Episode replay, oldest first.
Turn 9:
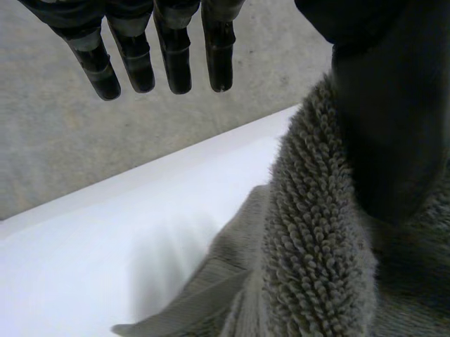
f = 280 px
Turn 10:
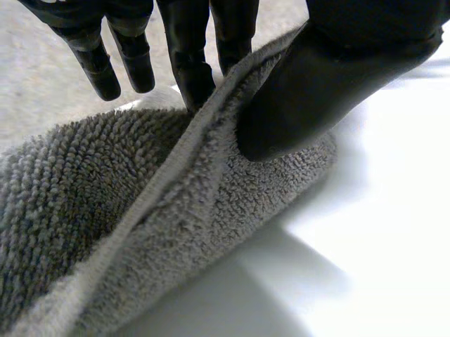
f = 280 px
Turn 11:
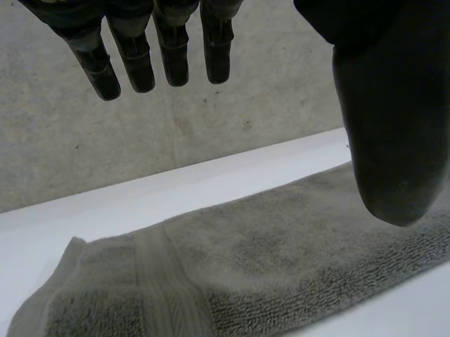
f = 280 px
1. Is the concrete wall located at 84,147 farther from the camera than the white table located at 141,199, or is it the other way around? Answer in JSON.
{"estimate": "concrete wall"}
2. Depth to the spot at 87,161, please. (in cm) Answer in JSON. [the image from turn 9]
{"estimate_cm": 62.3}
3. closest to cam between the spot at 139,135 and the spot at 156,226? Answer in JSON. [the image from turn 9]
{"estimate": "spot at 156,226"}
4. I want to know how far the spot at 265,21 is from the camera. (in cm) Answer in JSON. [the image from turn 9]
{"estimate_cm": 67.8}
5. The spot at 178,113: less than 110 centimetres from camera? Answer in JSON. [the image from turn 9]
{"estimate": true}
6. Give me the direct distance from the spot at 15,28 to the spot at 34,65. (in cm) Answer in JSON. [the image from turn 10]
{"estimate_cm": 7.0}
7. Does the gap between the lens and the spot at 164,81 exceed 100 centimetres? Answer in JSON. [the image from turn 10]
{"estimate": false}
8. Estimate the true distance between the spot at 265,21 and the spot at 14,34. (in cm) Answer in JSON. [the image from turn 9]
{"estimate_cm": 53.4}
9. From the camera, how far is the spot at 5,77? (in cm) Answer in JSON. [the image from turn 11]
{"estimate_cm": 51.2}
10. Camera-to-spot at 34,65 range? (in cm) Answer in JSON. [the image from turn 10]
{"estimate_cm": 59.1}
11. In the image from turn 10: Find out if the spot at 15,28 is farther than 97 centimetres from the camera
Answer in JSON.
{"estimate": false}
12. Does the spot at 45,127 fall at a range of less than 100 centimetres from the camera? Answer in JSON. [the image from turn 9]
{"estimate": true}
